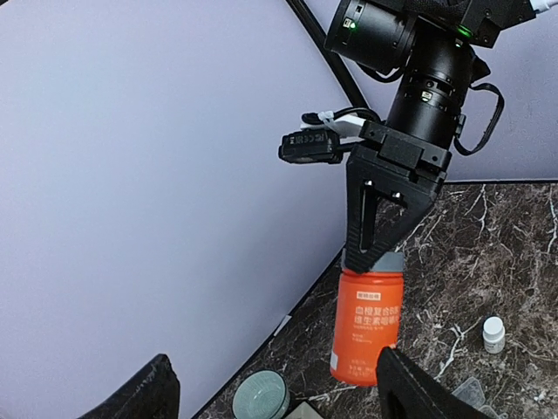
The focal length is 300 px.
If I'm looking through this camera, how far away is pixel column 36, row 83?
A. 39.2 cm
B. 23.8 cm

A

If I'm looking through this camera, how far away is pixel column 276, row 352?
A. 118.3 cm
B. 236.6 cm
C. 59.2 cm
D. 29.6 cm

C

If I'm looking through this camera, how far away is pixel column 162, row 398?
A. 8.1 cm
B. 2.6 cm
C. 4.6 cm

A

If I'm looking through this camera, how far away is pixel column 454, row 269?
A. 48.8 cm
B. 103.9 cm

A

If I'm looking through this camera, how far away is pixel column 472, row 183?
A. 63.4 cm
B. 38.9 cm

A

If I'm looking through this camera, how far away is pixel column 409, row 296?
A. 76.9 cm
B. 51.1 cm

B

